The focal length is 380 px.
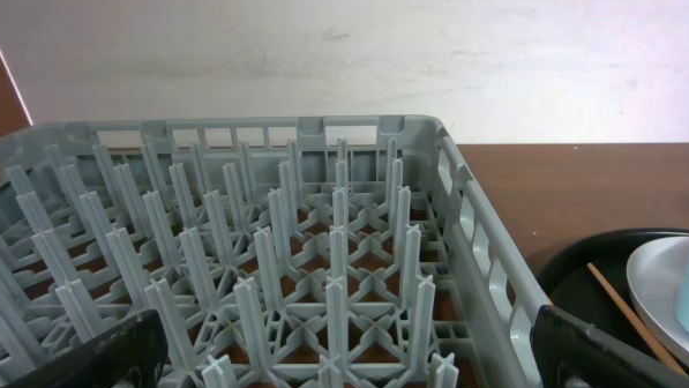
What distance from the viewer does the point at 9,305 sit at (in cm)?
25.5

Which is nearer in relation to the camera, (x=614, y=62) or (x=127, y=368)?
(x=127, y=368)

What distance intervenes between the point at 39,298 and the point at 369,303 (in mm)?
274

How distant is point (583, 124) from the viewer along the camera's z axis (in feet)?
1.95

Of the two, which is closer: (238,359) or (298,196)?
(238,359)

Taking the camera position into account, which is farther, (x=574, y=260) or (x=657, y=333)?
(x=574, y=260)

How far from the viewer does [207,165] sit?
0.47 m

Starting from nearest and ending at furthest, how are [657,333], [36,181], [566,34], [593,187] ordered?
[657,333]
[36,181]
[593,187]
[566,34]

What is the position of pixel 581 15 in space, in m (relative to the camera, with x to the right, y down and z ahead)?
(0.332, -0.250, 0.514)

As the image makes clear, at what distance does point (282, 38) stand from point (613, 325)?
0.52 meters

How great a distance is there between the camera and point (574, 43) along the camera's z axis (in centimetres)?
53.3

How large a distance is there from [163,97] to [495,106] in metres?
0.53

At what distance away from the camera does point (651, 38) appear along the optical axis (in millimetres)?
524

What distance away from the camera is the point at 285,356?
0.883ft

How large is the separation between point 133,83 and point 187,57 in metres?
0.10

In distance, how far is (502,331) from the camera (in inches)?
8.91

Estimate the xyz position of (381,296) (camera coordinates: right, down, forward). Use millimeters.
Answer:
(31, 86, 316)

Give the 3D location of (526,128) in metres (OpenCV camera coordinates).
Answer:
(0.296, -0.106, 0.600)

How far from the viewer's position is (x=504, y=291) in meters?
0.23

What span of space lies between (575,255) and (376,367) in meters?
0.22

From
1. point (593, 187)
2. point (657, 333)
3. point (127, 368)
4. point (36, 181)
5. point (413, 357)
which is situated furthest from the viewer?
point (593, 187)

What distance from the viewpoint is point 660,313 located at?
291 mm

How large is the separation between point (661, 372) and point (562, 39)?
0.59 meters
